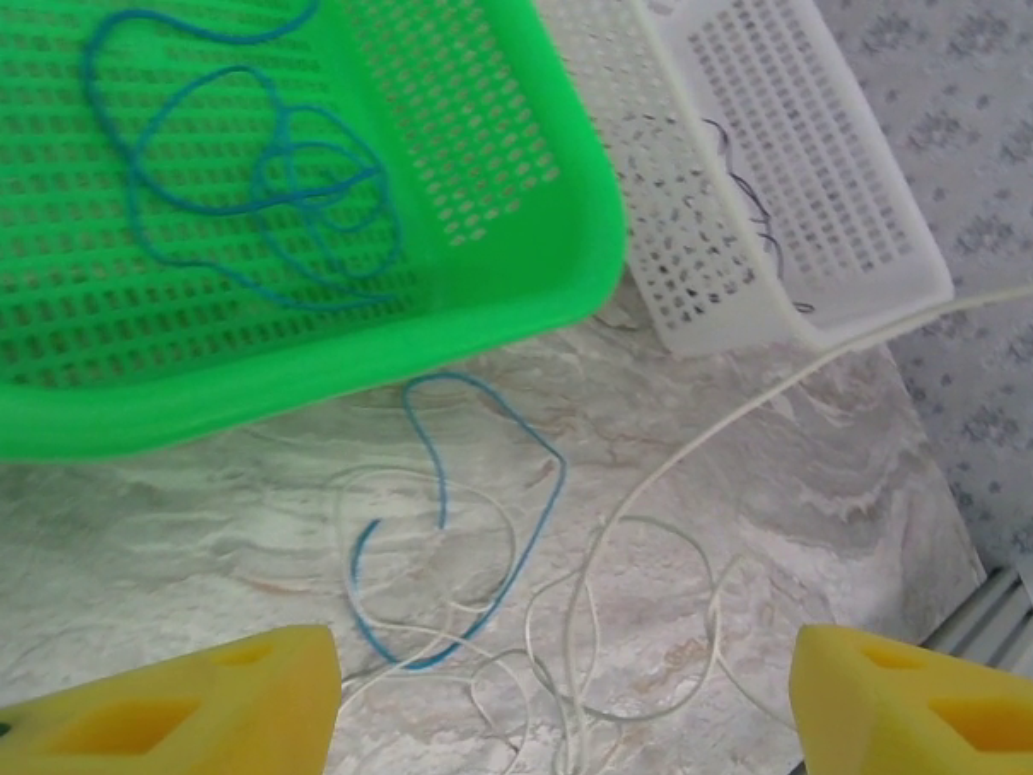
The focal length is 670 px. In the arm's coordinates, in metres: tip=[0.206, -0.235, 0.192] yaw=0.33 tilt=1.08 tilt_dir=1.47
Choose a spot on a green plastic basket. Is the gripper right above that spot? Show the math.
Green plastic basket: pixel (130, 354)
Going straight down, the gripper lands at: (232, 714)
Offset right in the image ≈ -0.060 m
Offset up in the image ≈ 0.114 m
Image right, in the arm's axes = (cos(yaw), sin(yaw)) = (cos(0.33), sin(0.33)) = (0.946, 0.324)
Image up, in the arm's axes = (-sin(yaw), cos(yaw)) = (-0.324, 0.946)
Move = offset right × image right + offset up × image up = -0.060 × (0.946, 0.324) + 0.114 × (-0.324, 0.946) = (-0.094, 0.088) m
Goal = tip + move = (0.206, -0.235) + (-0.094, 0.088) = (0.112, -0.147) m
Length of the move = √((-0.094)² + 0.088²) = 0.129 m
Lined up (within 0.02 m)? 0.129 ≥ 0.02, so no
